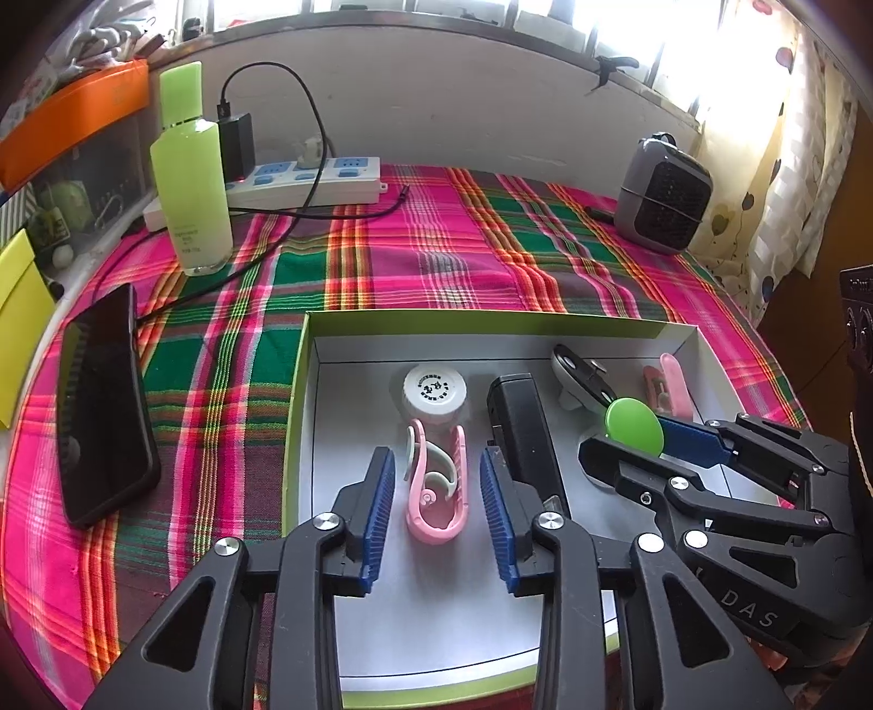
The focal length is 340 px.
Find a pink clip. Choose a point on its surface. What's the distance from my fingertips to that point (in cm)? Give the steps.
Where the fingertips would meet: at (435, 458), depth ≈ 13.1 cm
Pink clip: at (435, 514), depth ≈ 11.8 cm
Ahead = object depth - fingertip depth = 11.8 - 13.1 = -1.3 cm
Right of the fingertips ≈ 0.0 cm
Down from the fingertips ≈ 1.9 cm
Distance = √(ahead² + right² + down²) = √((-1.3)² + 0.0² + 1.9²) = 2.3 cm
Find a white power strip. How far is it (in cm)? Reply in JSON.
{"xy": [350, 181], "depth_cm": 25.7}
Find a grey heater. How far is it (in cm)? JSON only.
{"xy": [668, 188], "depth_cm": 26.2}
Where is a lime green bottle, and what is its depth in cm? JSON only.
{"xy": [186, 154], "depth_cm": 12.8}
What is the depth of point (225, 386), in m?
0.146
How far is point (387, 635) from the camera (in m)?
0.093
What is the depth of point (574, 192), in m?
0.396
